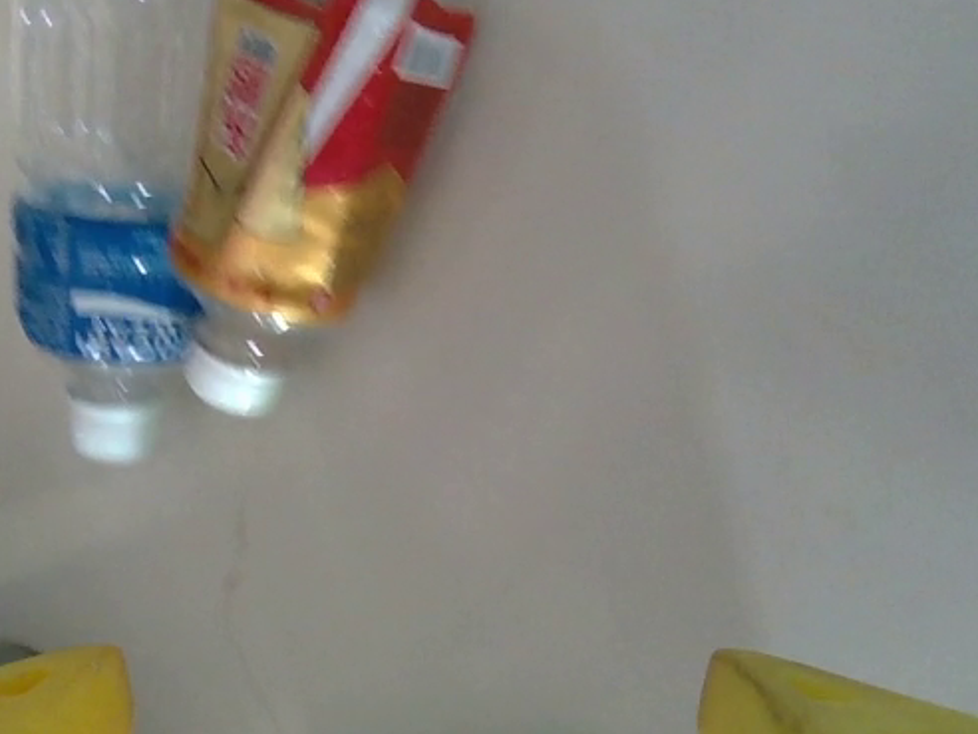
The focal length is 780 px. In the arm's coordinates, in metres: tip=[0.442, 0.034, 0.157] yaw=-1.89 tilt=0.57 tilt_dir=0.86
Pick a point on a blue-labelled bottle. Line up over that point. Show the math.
Blue-labelled bottle: pixel (106, 34)
Where the gripper would land: (683, 418)
Gap right in the picture: about -0.215 m
Gap up in the picture: about 0.115 m
Picture right, in the arm's axes = (cos(yaw), sin(yaw)) = (cos(-1.89), sin(-1.89)) = (-0.314, -0.949)
Picture up, in the arm's axes = (-sin(yaw), cos(yaw)) = (0.949, -0.314)
Move = gap right * picture right + gap up * picture up = -0.215 * (-0.314, -0.949) + 0.115 * (0.949, -0.314) = (0.177, 0.168) m
Goal = tip + move = (0.442, 0.034) + (0.177, 0.168) = (0.619, 0.202) m
Length of the move = sqrt(0.177^2 + 0.168^2) = 0.244 m
Lined up before moving (within 0.02 m)? 0.244 >= 0.02, so no
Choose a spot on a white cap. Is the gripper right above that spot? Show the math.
White cap: pixel (243, 392)
Where the gripper would land: (683, 418)
Gap right in the picture: about -0.122 m
Gap up in the picture: about 0.000 m
Picture right, in the arm's axes = (cos(yaw), sin(yaw)) = (cos(-1.89), sin(-1.89)) = (-0.314, -0.949)
Picture up, in the arm's axes = (-sin(yaw), cos(yaw)) = (0.949, -0.314)
Move = gap right * picture right + gap up * picture up = -0.122 * (-0.314, -0.949) + 0.000 * (0.949, -0.314) = (0.038, 0.116) m
Goal = tip + move = (0.442, 0.034) + (0.038, 0.116) = (0.480, 0.150) m
Length of the move = sqrt(0.038^2 + 0.116^2) = 0.122 m
Lined up (within 0.02 m)? 0.122 >= 0.02, so no
